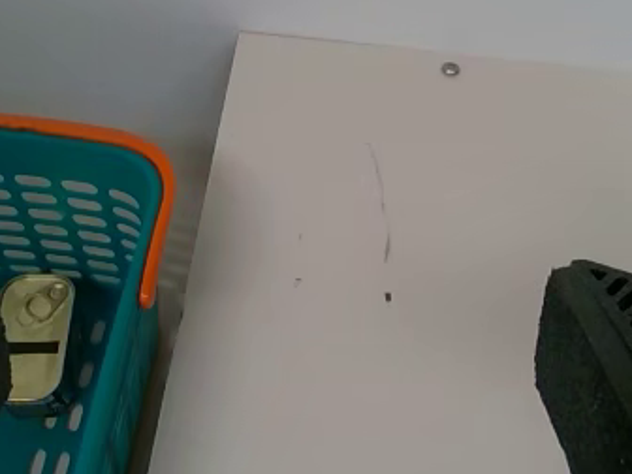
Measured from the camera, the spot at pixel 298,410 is 17 in away.
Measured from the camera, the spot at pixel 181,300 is 20 in away.
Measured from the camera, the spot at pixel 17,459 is 21 in away.
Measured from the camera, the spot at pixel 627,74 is 23 in away.
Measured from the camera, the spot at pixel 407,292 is 19 in away.
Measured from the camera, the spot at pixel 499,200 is 20 in away.
